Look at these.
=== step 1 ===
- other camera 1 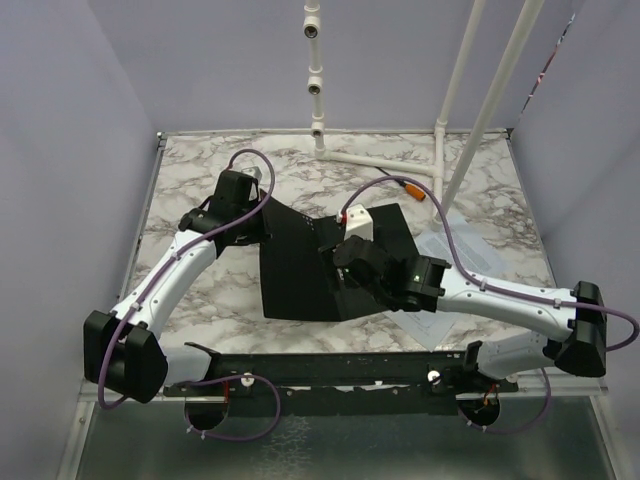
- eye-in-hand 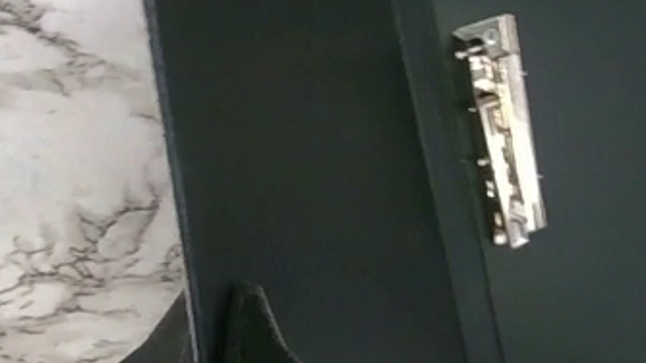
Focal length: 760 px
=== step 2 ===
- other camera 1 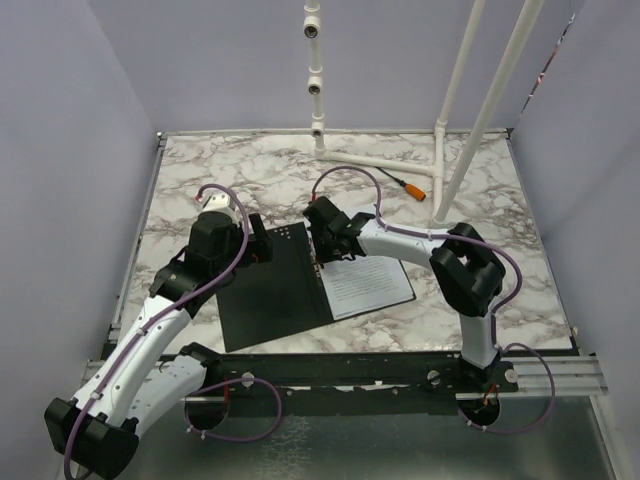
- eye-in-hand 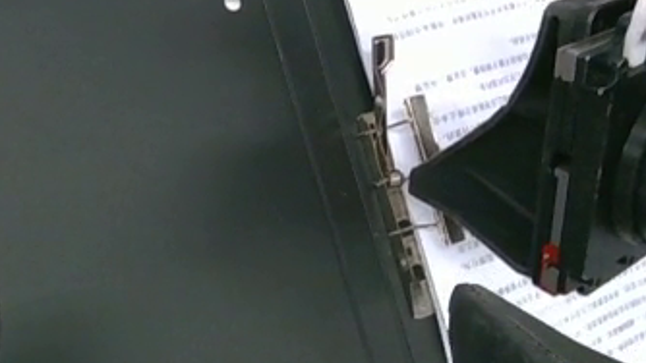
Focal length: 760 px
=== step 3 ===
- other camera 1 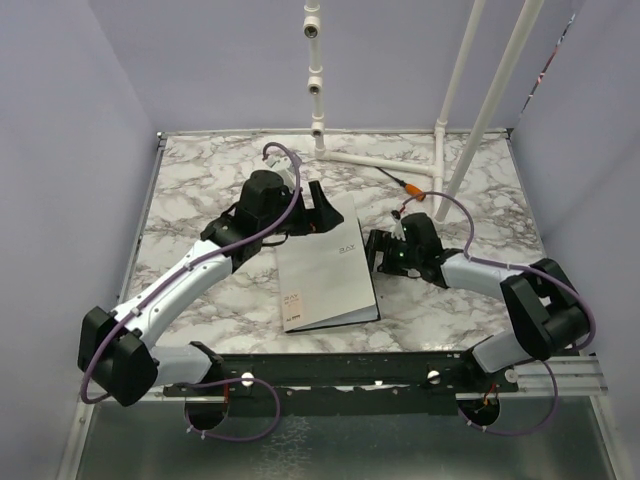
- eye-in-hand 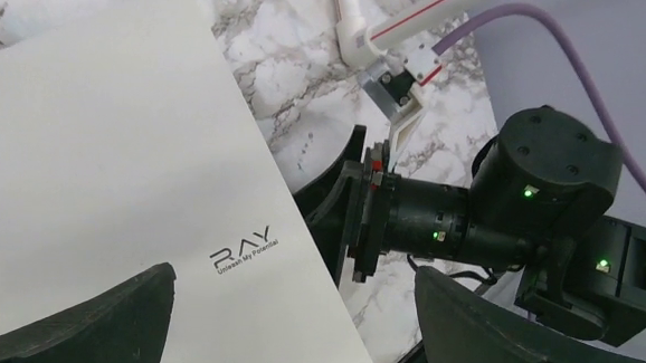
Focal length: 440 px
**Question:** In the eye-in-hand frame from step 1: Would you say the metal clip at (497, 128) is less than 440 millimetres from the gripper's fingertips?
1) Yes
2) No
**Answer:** 1) Yes

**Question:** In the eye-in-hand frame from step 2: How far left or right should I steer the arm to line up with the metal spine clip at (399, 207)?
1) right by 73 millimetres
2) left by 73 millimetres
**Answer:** 1) right by 73 millimetres

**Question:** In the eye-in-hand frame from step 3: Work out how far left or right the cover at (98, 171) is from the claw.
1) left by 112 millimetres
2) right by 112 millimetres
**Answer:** 1) left by 112 millimetres

